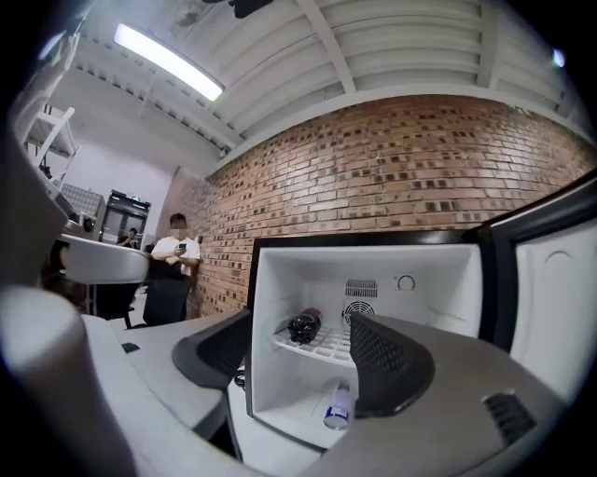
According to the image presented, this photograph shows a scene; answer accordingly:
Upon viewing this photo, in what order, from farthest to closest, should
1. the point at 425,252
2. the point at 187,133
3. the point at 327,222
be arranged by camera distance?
1. the point at 187,133
2. the point at 327,222
3. the point at 425,252

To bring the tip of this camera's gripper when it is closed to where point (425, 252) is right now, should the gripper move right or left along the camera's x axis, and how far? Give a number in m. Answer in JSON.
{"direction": "right", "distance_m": 0.187}

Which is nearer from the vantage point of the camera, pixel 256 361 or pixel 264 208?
pixel 256 361

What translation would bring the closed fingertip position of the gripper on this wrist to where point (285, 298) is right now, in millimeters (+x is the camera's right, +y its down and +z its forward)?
(-30, 99, 243)

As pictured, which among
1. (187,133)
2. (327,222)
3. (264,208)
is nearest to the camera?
(327,222)

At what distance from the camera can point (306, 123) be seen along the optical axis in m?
1.08

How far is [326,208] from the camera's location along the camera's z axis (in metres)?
0.79

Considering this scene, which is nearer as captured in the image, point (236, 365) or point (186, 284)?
point (236, 365)

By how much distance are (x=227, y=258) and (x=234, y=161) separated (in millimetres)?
1239

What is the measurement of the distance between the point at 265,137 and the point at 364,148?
44.11 inches

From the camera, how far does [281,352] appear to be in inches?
11.69

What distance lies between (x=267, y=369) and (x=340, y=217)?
0.70 m

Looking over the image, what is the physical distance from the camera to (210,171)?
188.4 centimetres

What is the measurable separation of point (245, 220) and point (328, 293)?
957 mm

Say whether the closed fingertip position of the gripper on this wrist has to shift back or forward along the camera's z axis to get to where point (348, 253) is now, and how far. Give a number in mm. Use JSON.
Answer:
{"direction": "forward", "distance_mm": 108}

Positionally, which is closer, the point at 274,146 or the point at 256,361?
the point at 256,361

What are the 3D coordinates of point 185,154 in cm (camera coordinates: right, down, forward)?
(-158.5, -119.0, 144.4)

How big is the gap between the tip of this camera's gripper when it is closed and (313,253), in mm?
144

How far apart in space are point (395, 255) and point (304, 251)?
0.15 metres

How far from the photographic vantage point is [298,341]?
0.25 meters

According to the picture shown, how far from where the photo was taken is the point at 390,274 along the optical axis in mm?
341

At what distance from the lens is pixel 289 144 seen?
1.10m

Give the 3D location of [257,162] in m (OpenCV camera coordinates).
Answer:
(-0.418, -0.771, 1.264)

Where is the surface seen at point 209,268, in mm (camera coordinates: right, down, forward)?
(-921, 291, 1277)

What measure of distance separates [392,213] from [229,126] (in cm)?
223.8

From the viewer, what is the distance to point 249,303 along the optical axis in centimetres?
27.1

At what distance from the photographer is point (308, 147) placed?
3.216 ft
